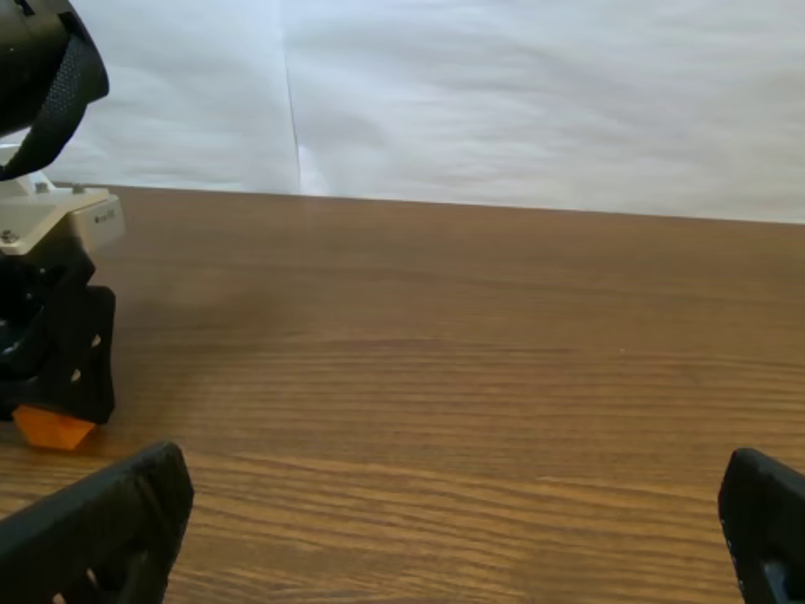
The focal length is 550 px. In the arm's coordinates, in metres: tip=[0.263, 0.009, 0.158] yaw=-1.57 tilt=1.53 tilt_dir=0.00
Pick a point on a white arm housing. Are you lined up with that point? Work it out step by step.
White arm housing: at (64, 213)
Spot straight below the gripper: below the picture
Error right in the picture ≈ -0.203 m
Error up in the picture ≈ 0.191 m
Picture right, in the arm's axes = (cos(yaw), sin(yaw)) = (cos(-1.57), sin(-1.57)) = (0.001, -1.000)
Picture up, in the arm's axes = (-sin(yaw), cos(yaw)) = (1.000, 0.001)
Move = error right × picture right + error up × picture up = -0.203 × (0.001, -1.000) + 0.191 × (1.000, 0.001) = (0.191, 0.203) m
New position = tip + move = (0.263, 0.009) + (0.191, 0.203) = (0.454, 0.212) m
Distance to move = √(0.191² + 0.203²) = 0.279 m
Lined up (within 0.02 m)? 0.279 ≥ 0.02, so no
